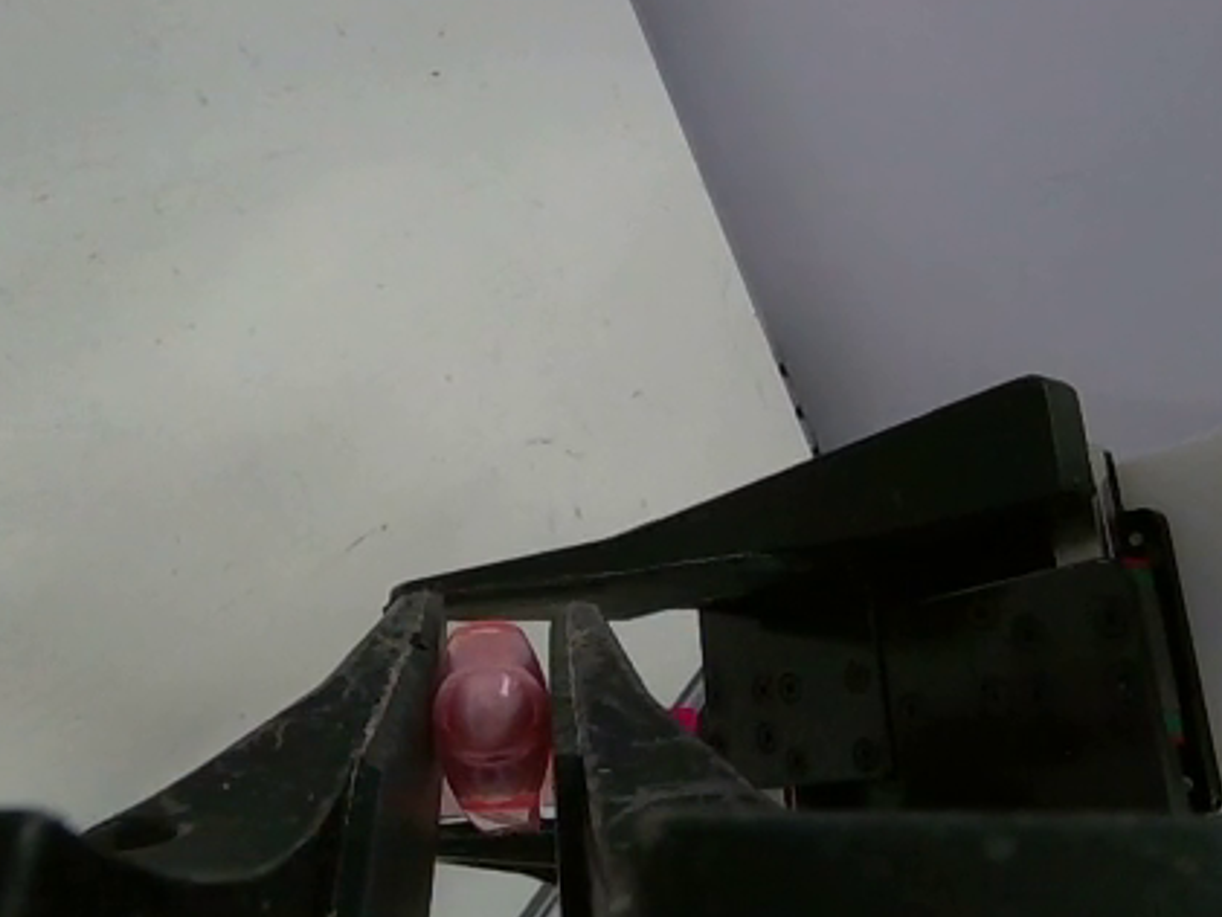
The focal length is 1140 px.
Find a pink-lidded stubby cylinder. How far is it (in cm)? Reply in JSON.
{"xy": [494, 697], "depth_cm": 12.8}
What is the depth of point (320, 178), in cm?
42.0
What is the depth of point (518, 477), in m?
0.479
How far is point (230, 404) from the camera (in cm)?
37.2
